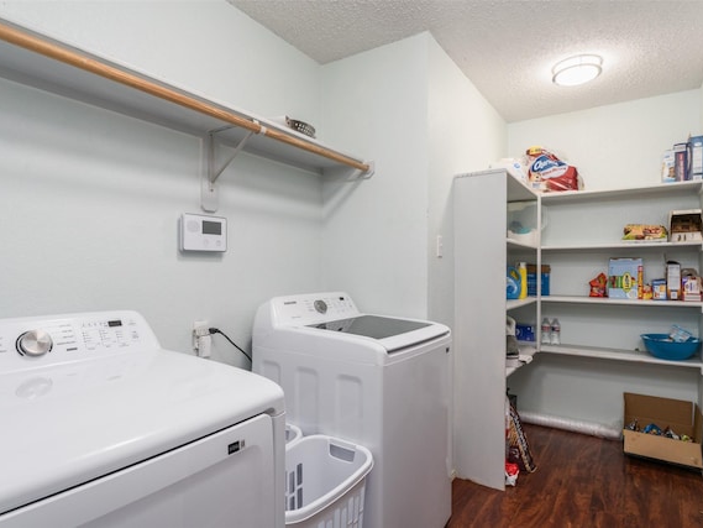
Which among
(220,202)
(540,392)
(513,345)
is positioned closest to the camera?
(220,202)

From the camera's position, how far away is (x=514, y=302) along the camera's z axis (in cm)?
248

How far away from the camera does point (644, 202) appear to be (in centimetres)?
291

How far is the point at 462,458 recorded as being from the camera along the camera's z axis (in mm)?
2289

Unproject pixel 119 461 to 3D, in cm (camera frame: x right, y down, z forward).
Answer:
(-37, 31, 63)

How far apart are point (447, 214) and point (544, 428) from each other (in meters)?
1.96

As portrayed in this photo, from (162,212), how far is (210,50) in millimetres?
754

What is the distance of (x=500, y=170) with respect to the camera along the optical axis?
7.28 ft

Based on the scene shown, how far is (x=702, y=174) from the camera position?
8.21 ft

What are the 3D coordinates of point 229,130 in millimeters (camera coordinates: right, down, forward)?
(-489, -533, 1596)

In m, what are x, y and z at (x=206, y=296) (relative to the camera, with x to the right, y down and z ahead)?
(-0.61, 0.13, 1.67)

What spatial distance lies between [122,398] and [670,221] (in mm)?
3189

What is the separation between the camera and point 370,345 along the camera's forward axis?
1.39 m

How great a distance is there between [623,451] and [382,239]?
216 cm

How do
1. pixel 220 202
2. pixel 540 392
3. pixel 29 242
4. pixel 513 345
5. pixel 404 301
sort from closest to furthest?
pixel 29 242
pixel 220 202
pixel 404 301
pixel 513 345
pixel 540 392

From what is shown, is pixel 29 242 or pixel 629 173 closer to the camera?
pixel 29 242

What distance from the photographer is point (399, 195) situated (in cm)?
215

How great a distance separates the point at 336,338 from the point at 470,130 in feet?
5.95

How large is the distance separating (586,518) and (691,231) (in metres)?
1.85

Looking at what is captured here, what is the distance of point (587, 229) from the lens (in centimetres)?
310

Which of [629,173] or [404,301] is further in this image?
[629,173]

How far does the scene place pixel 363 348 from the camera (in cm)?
140

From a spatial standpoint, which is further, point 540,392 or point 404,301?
point 540,392
